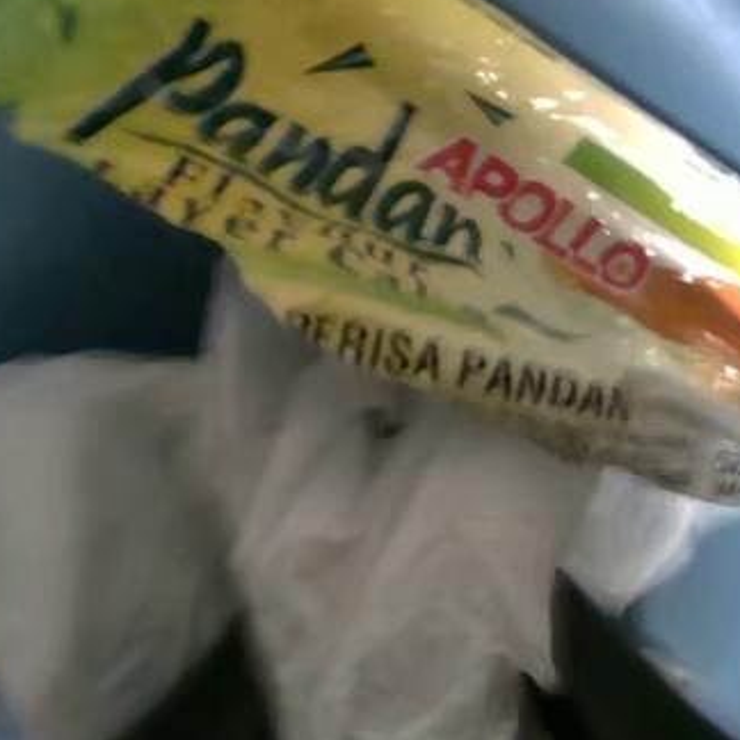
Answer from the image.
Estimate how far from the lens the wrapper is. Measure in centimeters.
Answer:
8.5
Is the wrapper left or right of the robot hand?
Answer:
right
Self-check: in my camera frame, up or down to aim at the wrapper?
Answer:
up
